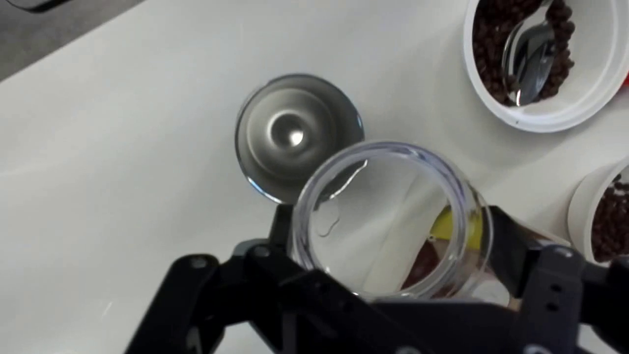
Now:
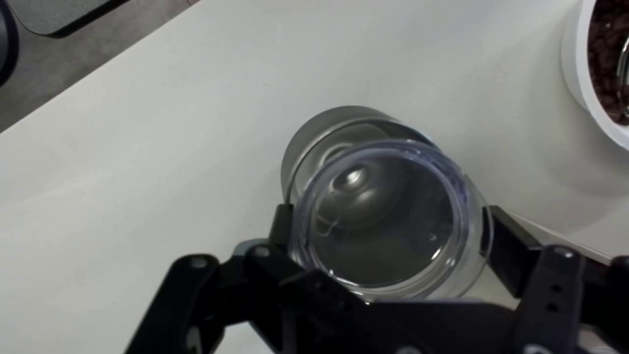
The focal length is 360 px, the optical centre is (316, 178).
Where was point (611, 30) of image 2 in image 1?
[498, 32]
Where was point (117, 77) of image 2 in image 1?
[94, 48]
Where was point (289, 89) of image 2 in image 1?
[245, 66]
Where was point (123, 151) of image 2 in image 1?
[97, 113]
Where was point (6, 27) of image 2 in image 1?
out of view
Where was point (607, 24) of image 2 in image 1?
[496, 27]
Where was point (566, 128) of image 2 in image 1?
[468, 108]
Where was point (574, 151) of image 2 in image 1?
[474, 127]
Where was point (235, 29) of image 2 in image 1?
[200, 13]
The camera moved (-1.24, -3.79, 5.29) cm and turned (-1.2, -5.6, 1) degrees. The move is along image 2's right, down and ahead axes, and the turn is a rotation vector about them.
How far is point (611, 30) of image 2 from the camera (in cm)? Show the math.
Match in image 1: (498, 32)
Lens distortion: small
Corrected for the turn = (498, 32) rotated by (1.2, 5.6, -1) degrees = (544, 11)
Disparity in x = 544 - 611 = -67 px
Pixels from centre = 544 - 316 = 228 px
Depth = (focal length * move right - pixels from centre * move ahead) / disparity = (360 * (-1.24) - 228 * 5.29) / (-67) = (-446.4 - 1206.12) / (-67) = -1652.52 / (-67) = 24.7 cm
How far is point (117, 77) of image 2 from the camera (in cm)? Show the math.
Match in image 1: (94, 48)
Lens distortion: small
Corrected for the turn = (94, 48) rotated by (1.2, 5.6, -1) degrees = (136, 50)
Disparity in y = 50 - 77 = -27 px
Pixels from centre = 50 - 178 = -128 px
Depth = (focal length * move down - pixels from centre * move ahead) / disparity = (360 * (-3.79) - (-128) * 5.29) / (-27) = (-1364.4 - (-677.12)) / (-27) = -687.28 / (-27) = 25.5 cm
